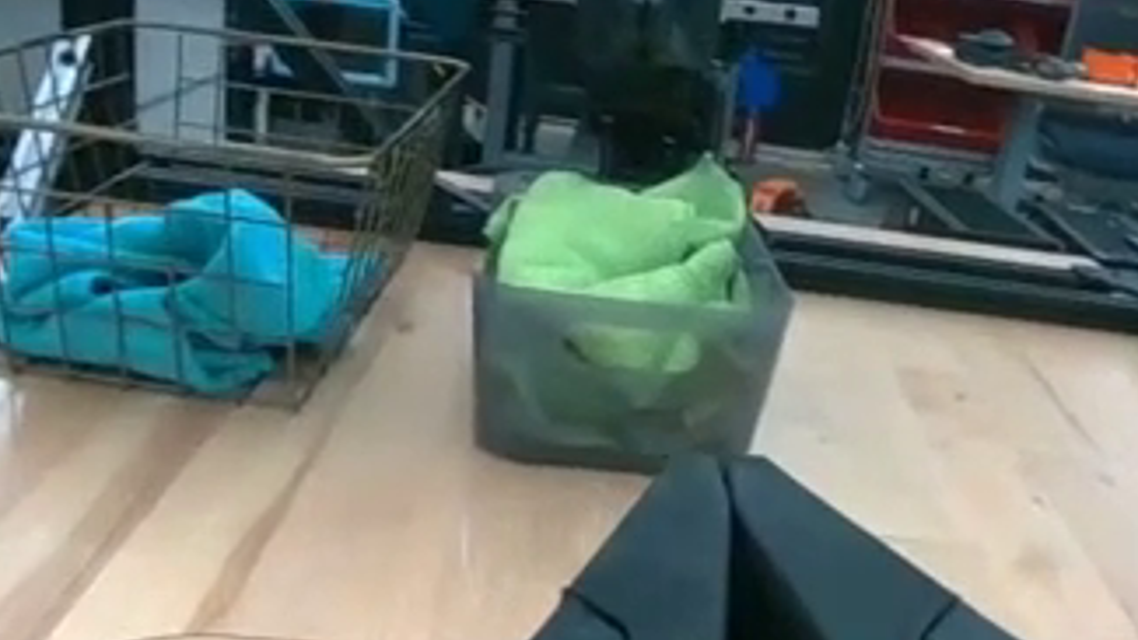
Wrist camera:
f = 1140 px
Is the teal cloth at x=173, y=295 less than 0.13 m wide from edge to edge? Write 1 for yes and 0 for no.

1

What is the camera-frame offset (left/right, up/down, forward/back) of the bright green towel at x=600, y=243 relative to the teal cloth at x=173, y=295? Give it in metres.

0.183 right, 0.025 up, 0.041 forward

